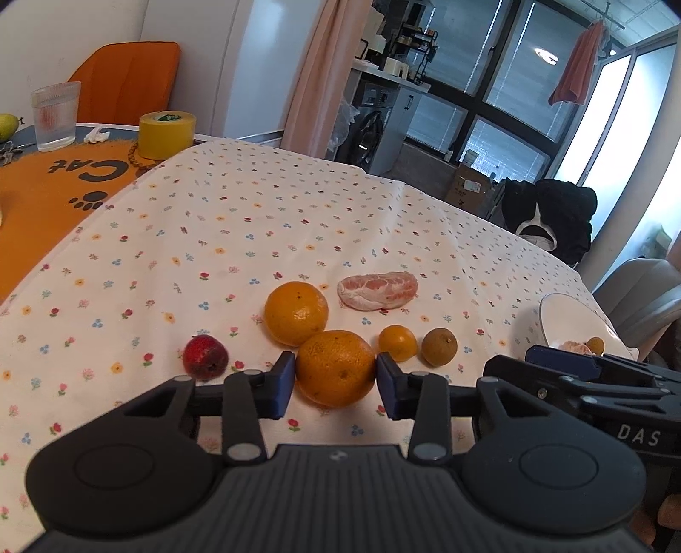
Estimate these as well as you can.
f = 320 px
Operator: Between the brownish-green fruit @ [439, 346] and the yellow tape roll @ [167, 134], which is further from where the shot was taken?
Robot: the yellow tape roll
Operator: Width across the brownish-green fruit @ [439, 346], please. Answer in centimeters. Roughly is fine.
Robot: 3 centimeters
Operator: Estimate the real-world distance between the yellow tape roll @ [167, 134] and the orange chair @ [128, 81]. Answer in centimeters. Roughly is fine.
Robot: 70 centimeters
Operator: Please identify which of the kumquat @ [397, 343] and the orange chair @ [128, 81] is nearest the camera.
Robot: the kumquat
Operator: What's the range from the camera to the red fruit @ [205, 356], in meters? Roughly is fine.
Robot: 0.15 meters
